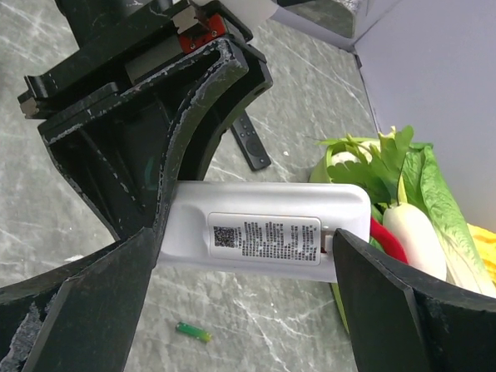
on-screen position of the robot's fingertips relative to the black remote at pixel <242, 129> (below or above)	below
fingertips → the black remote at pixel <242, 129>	40 centimeters
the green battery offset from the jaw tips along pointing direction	4 centimeters
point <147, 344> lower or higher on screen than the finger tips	lower
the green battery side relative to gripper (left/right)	left
